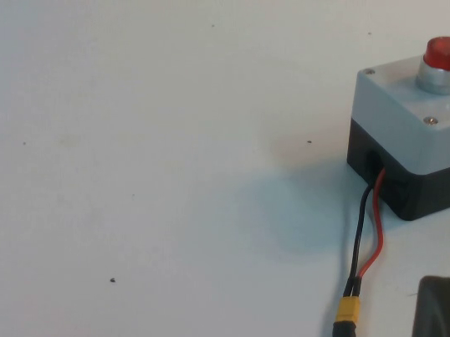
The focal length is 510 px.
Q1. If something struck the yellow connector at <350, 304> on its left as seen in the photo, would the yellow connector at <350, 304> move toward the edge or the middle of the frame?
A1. the edge

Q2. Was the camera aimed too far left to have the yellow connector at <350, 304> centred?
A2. yes

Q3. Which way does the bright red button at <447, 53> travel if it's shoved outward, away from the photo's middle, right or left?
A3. right

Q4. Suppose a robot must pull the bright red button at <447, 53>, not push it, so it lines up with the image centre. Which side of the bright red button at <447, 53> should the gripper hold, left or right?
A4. left

